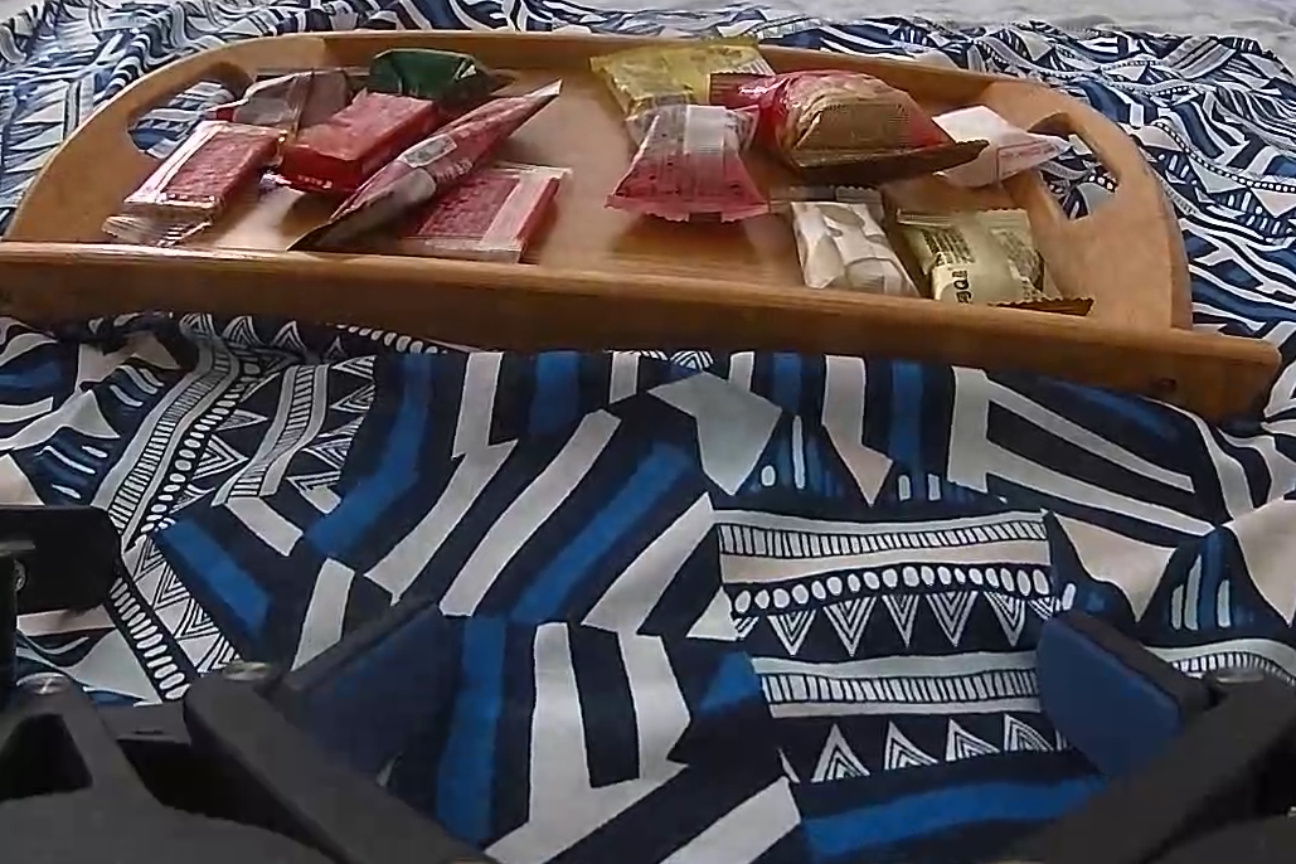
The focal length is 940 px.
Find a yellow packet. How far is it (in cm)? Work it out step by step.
Pixel: (649, 74)
Edge pixels: (606, 87), (764, 58)
Span in the image = √((764 - 606)² + (87 - 58)²) = 161 px
Actual span ≈ 6.7 cm
Distance from the camera = focal length × actual span / span in the image = 940 × 6.7 / 161 = 39.1 cm
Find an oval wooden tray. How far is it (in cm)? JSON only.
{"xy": [607, 280], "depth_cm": 20.7}
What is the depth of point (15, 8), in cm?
78.9
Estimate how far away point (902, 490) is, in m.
0.191
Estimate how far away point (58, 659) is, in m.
0.131
